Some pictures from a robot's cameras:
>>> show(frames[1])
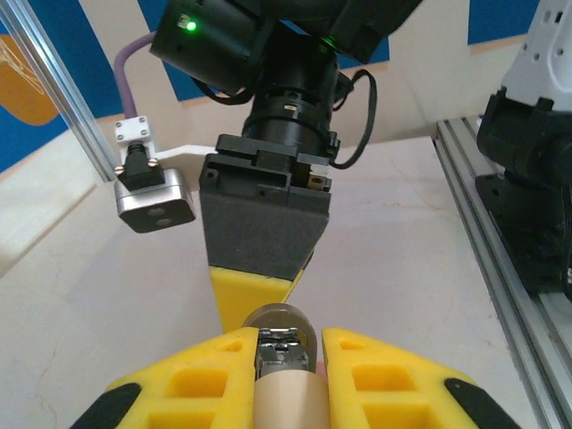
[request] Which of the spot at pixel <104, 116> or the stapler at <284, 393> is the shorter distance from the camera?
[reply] The stapler at <284, 393>.
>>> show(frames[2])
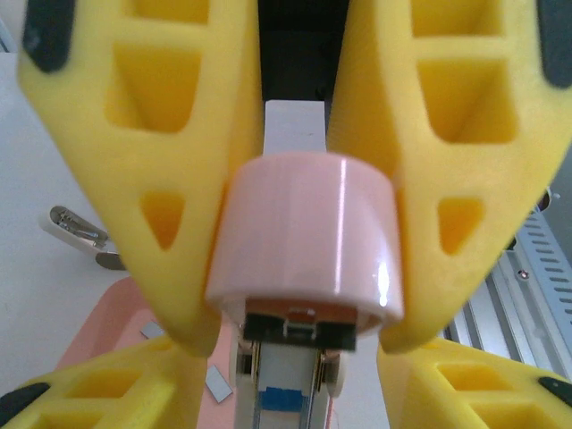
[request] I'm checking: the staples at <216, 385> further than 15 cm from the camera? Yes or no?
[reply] Yes.
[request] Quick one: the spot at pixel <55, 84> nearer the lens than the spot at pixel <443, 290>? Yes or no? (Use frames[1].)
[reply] No.
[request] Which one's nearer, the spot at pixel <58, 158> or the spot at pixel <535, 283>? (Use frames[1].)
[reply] The spot at pixel <535, 283>.
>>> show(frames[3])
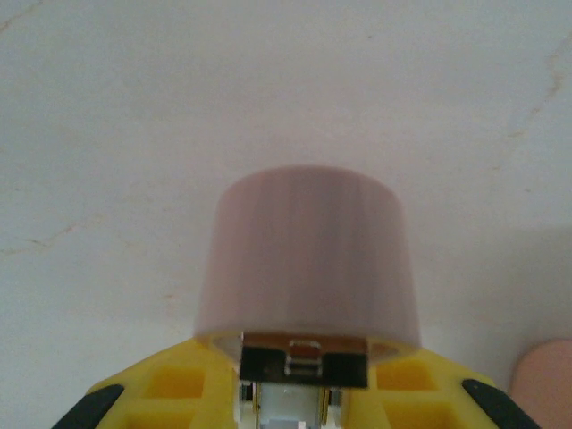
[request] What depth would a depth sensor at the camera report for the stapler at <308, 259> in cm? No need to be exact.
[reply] 6 cm.
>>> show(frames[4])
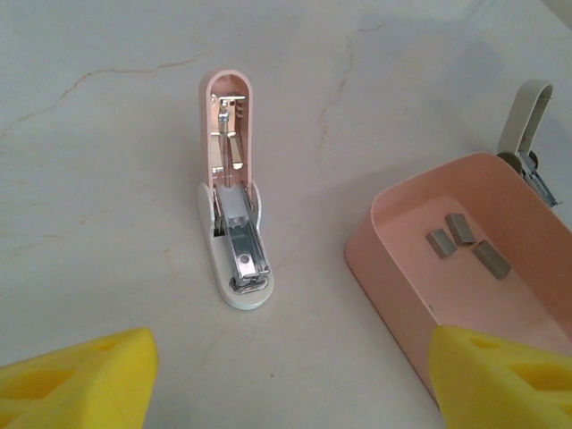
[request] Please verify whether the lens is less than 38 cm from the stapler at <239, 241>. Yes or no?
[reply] Yes.
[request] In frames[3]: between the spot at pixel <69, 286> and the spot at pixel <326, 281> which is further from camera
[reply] The spot at pixel <69, 286>.
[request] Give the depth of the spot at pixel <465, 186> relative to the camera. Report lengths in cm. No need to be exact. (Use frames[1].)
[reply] 48 cm.
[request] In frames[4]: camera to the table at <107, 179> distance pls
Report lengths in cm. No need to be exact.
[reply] 19 cm.
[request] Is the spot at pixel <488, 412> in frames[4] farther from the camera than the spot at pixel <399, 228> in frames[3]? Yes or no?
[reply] No.
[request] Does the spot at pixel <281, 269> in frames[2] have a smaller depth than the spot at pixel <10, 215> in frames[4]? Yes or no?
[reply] Yes.
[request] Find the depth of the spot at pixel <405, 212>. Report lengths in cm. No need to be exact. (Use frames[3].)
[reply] 12 cm.
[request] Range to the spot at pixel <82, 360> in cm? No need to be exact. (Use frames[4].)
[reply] 7 cm.
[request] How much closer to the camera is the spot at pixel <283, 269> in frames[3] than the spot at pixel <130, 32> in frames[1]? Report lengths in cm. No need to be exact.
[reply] 59 cm.
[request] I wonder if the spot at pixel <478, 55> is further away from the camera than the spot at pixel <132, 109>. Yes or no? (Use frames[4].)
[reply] Yes.
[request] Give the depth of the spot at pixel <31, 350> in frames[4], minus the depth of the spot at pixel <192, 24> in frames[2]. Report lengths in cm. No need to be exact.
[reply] 10 cm.
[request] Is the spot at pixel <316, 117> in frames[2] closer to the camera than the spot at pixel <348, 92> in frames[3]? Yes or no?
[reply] No.
